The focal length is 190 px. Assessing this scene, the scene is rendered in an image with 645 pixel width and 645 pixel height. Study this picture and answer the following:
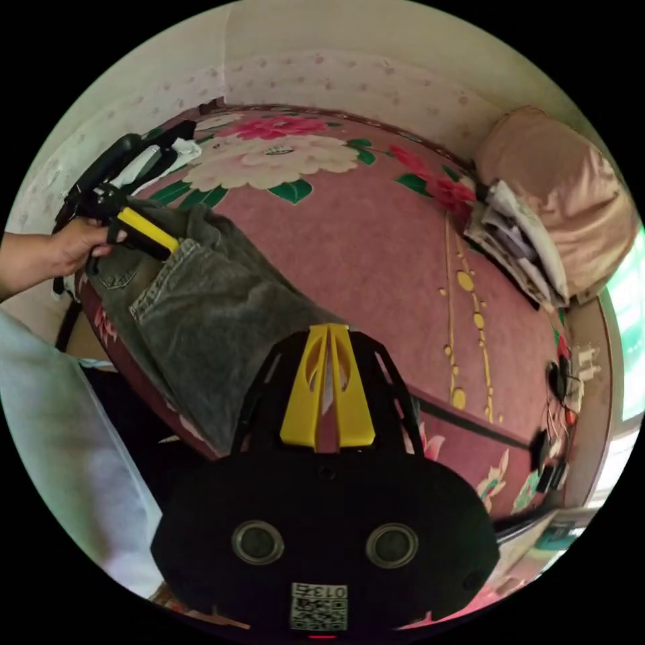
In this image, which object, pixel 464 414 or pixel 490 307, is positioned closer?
pixel 464 414

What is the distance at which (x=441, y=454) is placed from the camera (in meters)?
0.237

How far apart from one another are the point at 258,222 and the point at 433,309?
1.259ft

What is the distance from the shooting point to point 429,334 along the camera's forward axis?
0.986 ft

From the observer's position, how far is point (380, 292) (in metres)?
0.313

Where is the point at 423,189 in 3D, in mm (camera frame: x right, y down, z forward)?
(351, -485, 503)

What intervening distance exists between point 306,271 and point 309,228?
10.7cm

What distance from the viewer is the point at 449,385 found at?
275 millimetres

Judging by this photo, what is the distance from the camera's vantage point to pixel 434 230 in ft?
1.355

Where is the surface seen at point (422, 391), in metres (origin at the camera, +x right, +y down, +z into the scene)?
(0.156, 0.101, 0.266)

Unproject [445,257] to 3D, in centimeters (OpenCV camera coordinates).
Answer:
(29.2, -16.7, 37.9)

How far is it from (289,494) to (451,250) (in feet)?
1.790

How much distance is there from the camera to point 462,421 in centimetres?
25.7

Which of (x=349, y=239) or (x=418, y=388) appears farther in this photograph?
(x=349, y=239)

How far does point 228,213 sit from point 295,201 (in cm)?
15.2

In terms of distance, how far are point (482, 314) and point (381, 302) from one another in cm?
26.4

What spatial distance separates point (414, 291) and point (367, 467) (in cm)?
34.0

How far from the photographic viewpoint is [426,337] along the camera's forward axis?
29.8 cm

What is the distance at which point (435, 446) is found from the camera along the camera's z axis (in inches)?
9.45

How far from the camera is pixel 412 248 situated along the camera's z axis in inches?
14.47

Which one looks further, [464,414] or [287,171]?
[287,171]
